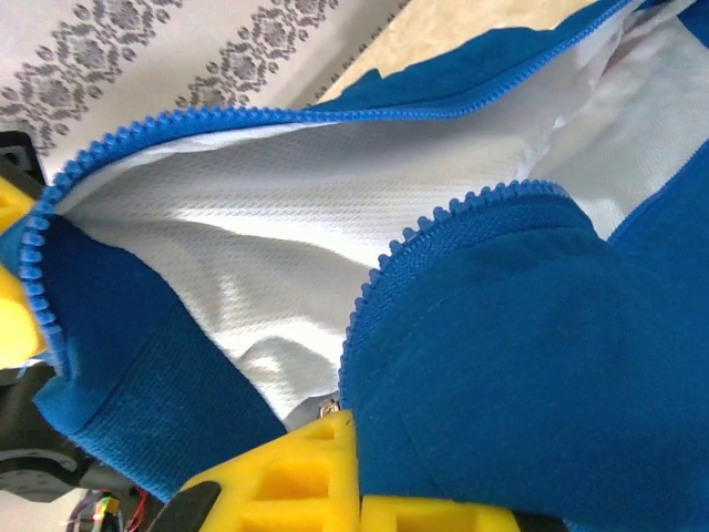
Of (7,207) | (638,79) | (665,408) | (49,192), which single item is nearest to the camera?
(665,408)

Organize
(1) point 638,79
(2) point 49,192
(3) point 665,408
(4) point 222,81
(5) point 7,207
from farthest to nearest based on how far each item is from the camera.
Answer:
(4) point 222,81 > (1) point 638,79 > (5) point 7,207 > (2) point 49,192 > (3) point 665,408

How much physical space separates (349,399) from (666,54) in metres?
0.32

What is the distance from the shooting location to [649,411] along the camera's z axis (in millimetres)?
62

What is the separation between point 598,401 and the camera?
0.203 ft

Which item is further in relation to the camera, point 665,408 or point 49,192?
point 49,192

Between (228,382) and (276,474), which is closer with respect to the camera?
(276,474)

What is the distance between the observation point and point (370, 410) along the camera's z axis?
7.4 centimetres

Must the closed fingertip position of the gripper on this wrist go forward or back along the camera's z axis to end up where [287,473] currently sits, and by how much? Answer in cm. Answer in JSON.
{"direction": "back", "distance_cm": 2.3}

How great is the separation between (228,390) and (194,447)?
18 millimetres

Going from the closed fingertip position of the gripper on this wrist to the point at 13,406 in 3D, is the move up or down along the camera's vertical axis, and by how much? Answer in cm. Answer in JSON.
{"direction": "down", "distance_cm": 6.2}

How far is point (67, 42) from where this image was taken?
474 millimetres

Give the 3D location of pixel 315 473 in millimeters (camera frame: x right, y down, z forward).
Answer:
(-6, 33, 70)

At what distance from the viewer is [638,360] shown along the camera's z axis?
0.222ft

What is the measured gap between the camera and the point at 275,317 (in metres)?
0.15

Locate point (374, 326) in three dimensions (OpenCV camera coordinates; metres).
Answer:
(0.004, 0.011, 0.087)

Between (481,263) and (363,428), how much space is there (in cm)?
3.7

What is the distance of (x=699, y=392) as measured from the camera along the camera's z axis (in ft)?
0.21

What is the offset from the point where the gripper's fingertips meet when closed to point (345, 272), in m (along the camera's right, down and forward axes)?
(-0.004, -0.035, 0.071)

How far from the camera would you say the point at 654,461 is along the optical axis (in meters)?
0.06

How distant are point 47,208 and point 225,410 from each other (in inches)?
2.79

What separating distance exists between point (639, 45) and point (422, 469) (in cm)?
33.2

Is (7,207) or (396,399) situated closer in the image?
(396,399)

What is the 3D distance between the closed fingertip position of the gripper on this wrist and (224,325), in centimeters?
7.0

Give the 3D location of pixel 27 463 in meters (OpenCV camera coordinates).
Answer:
(-0.227, 0.134, 0.298)

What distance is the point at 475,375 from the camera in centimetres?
6.6

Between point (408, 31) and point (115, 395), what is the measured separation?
21.23 inches
